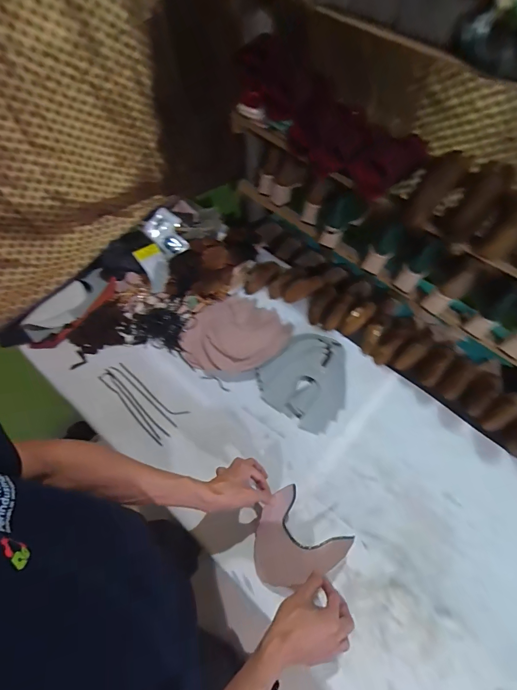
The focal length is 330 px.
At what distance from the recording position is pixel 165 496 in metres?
0.499

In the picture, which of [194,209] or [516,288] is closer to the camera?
[516,288]

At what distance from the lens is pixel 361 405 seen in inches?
31.23

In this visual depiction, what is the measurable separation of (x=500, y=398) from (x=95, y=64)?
121.7cm

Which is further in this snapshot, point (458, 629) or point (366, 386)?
point (366, 386)

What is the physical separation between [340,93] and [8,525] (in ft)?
4.387

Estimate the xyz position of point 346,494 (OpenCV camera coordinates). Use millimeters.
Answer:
(183, 309, 692)

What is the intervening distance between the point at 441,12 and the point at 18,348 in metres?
1.082

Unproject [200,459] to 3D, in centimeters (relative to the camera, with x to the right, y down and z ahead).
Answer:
(-12.6, 25.0, 72.7)

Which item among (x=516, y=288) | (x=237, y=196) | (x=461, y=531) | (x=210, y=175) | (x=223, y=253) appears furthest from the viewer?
(x=237, y=196)

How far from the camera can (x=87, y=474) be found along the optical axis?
17.01 inches

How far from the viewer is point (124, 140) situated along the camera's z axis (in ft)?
3.021

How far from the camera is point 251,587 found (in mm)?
604

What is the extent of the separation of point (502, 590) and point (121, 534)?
681 millimetres

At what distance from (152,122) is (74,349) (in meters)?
0.678

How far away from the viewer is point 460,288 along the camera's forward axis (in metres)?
0.752

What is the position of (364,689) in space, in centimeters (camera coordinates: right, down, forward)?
(17.0, 55.1, 53.3)

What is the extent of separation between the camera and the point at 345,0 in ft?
2.231

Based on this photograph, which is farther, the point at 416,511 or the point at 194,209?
the point at 194,209

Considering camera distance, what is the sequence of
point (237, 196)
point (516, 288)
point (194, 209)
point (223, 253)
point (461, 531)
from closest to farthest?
1. point (461, 531)
2. point (516, 288)
3. point (223, 253)
4. point (194, 209)
5. point (237, 196)

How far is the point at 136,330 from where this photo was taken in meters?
0.878

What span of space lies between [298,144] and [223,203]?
2.228 feet

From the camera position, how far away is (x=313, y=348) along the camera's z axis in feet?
2.573
